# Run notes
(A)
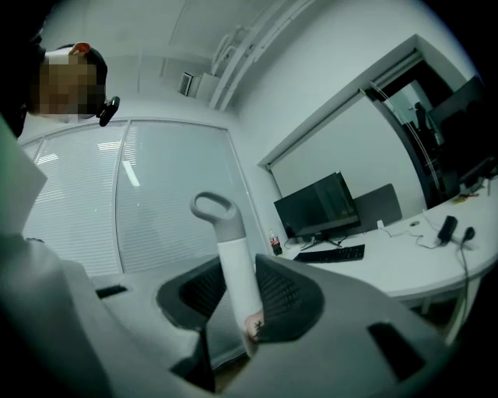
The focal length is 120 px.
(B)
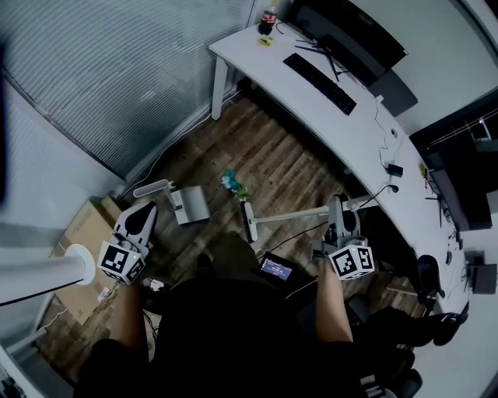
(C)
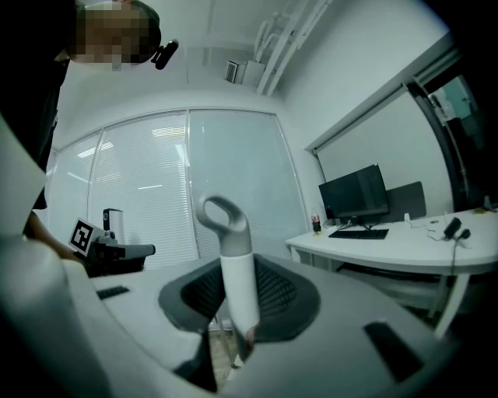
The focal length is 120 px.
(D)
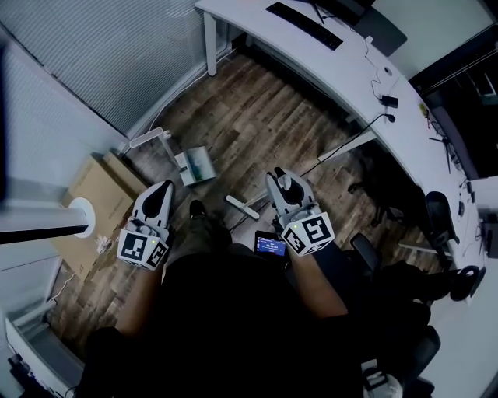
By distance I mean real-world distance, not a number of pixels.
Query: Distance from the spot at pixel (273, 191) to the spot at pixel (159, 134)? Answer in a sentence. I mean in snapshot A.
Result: I'd say 1.372 meters.
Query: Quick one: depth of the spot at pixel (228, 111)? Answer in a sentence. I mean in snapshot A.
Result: The depth is 1.575 meters.
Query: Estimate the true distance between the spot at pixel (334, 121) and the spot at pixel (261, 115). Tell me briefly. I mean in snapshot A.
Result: Approximately 0.835 meters.
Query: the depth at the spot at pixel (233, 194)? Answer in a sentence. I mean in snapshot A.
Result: The spot at pixel (233, 194) sits about 1.113 meters away.
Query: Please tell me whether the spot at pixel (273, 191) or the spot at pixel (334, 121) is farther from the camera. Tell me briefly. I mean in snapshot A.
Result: The spot at pixel (273, 191), I'd say.
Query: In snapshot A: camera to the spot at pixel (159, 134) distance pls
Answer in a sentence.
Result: I'd say 0.908 meters.
